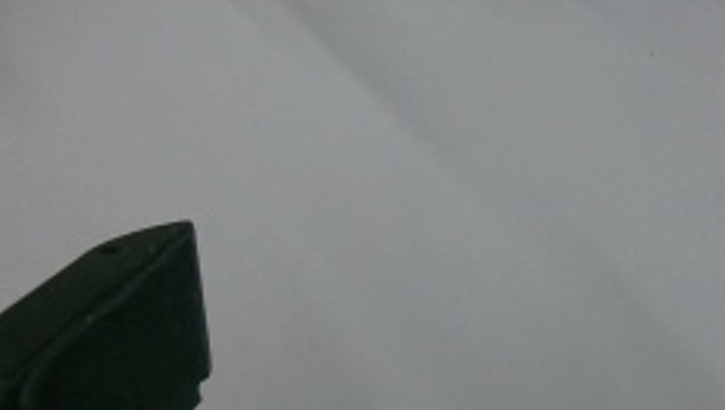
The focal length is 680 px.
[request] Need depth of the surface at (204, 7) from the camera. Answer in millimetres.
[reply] 280 millimetres, roughly.
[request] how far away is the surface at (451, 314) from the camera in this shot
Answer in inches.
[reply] Around 7.5 inches.
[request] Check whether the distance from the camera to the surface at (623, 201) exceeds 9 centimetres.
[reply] Yep
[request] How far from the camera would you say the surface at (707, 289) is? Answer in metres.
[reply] About 0.194 metres.
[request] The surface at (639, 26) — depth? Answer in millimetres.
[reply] 277 millimetres or so.
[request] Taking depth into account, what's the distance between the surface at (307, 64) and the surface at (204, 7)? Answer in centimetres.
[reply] Best guess: 5.3 centimetres.
